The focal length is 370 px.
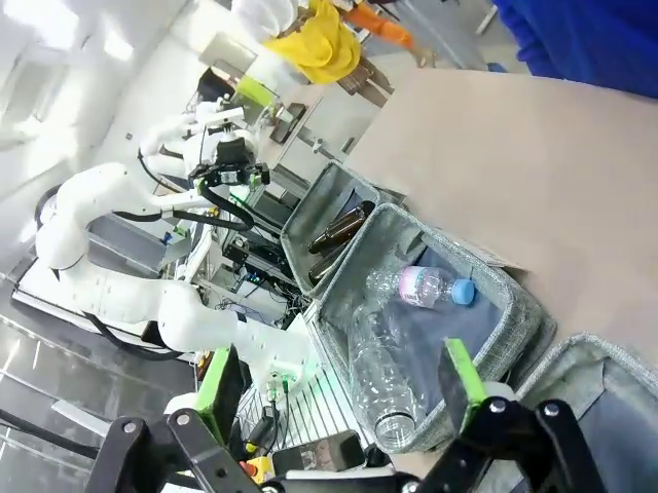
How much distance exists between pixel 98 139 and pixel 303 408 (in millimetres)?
4787

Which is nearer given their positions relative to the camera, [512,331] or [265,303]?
[512,331]

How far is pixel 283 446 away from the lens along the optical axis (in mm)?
847

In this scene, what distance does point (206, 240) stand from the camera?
233.8 cm

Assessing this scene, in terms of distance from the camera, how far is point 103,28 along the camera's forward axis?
9.431 feet

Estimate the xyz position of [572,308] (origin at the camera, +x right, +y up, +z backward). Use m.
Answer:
(0.264, -0.059, -0.342)

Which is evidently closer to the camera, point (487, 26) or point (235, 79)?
point (487, 26)

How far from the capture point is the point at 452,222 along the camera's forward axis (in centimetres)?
55.8

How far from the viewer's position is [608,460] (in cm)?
22.9

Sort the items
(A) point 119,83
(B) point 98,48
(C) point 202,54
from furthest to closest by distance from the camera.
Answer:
(C) point 202,54 → (A) point 119,83 → (B) point 98,48

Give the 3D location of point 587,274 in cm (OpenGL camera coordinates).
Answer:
(28.4, -2.3, -34.1)

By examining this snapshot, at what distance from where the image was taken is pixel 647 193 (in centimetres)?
30.2

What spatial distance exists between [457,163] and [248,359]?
0.685m

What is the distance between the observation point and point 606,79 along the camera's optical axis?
0.386 m

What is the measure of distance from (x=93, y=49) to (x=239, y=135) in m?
3.740

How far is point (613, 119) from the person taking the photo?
36.6 cm

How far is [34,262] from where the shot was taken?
297.0 cm

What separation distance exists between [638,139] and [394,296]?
1.400ft

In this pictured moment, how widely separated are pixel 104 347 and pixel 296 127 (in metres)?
2.674

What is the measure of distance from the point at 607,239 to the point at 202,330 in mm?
788

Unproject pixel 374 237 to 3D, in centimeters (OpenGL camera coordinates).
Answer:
(6.9, 2.5, -56.7)

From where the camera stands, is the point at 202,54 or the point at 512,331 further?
the point at 202,54

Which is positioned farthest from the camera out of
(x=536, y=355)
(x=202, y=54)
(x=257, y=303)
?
(x=202, y=54)
